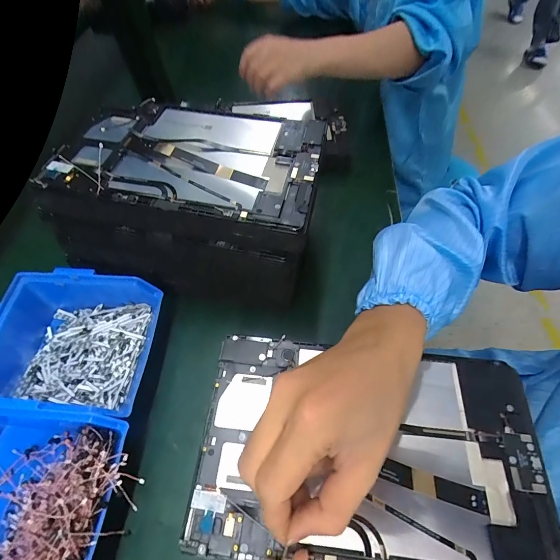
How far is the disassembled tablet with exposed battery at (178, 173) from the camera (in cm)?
30.7
